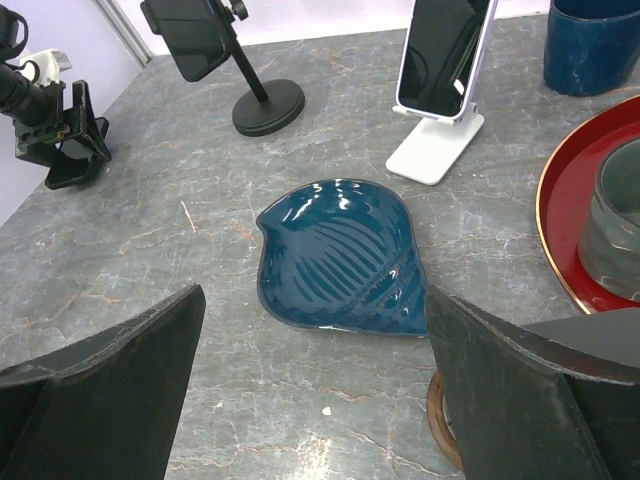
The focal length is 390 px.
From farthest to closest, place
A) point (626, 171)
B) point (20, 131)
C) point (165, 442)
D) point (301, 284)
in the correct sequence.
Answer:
point (20, 131) > point (301, 284) > point (626, 171) > point (165, 442)

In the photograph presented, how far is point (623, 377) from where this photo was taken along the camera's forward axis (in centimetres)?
6.6

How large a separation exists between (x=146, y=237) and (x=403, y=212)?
33.4cm

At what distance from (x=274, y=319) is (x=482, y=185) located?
9.54 inches

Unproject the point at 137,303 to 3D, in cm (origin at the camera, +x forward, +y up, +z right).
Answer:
(44.1, -7.1, -20.5)

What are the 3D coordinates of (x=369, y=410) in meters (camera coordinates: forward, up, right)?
(0.300, -0.131, 0.039)

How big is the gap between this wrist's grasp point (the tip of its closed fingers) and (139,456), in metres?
0.075

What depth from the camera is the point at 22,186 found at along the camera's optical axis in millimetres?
689

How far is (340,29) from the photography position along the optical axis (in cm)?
66.1

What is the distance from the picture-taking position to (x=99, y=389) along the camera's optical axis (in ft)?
0.256

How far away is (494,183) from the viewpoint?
382 millimetres

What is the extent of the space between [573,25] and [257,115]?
378 mm

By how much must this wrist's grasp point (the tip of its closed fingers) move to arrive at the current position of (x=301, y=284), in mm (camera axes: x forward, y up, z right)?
(223, -21, -14)

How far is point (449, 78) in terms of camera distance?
0.358 metres

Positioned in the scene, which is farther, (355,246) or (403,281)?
(355,246)

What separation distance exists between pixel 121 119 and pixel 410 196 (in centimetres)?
58.6

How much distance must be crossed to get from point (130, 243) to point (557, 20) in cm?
53.7

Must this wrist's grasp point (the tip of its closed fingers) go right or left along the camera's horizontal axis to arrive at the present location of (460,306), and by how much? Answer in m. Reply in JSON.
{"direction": "right", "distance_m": 0.045}

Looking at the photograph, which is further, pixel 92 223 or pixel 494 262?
pixel 92 223

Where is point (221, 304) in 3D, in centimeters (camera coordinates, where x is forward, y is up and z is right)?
(40.3, -6.5, -10.0)

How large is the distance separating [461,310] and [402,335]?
0.190 m

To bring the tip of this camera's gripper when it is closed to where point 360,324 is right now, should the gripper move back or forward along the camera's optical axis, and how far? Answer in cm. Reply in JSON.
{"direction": "forward", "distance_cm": 16.7}

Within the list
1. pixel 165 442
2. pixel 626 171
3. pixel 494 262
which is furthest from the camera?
pixel 494 262

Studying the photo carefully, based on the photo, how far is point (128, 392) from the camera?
9.0cm

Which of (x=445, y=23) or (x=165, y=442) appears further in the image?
(x=445, y=23)

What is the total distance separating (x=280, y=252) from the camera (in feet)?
1.279

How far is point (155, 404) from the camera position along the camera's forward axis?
105 millimetres
